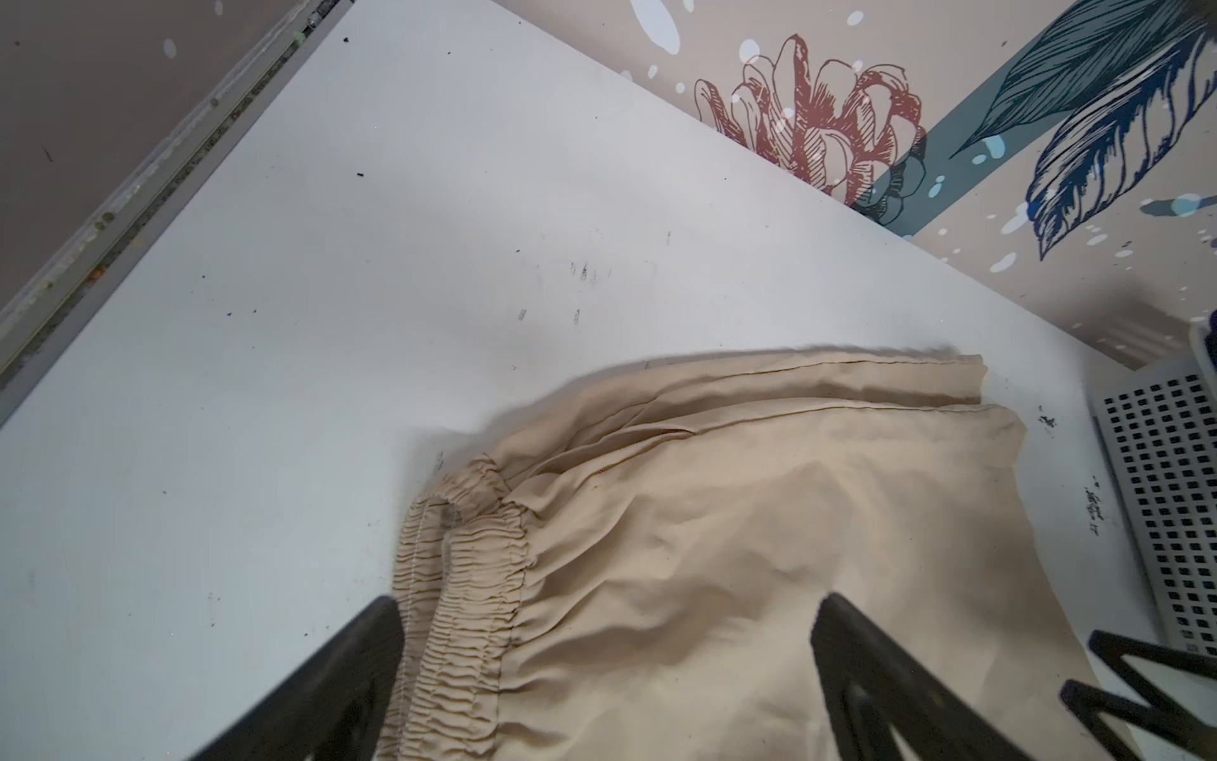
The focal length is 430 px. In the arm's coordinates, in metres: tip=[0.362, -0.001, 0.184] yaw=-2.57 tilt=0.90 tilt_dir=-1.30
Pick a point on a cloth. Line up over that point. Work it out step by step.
Cloth: pixel (623, 564)
Where the gripper would land: (504, 582)
Gap right in the image ≈ 0.072 m
Gap up in the image ≈ 0.007 m
Image right, in the arm's axes = (cos(yaw), sin(yaw)) = (cos(-2.57), sin(-2.57)) = (-0.841, -0.541)
Image up, in the arm's axes = (-sin(yaw), cos(yaw)) = (0.541, -0.841)
Move = gap right × image right + gap up × image up = 0.072 × (-0.841, -0.541) + 0.007 × (0.541, -0.841) = (-0.057, -0.045) m
New position = tip + move = (0.362, -0.001) + (-0.057, -0.045) = (0.305, -0.046) m
Length of the move = √((-0.057)² + (-0.045)²) = 0.073 m
Lined up already (within 0.02 m)? 0.073 ≥ 0.02, so no
